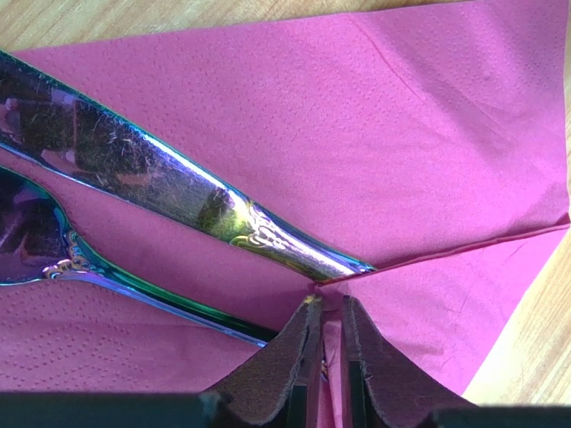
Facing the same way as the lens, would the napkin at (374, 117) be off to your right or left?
right
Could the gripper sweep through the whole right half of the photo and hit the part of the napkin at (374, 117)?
yes
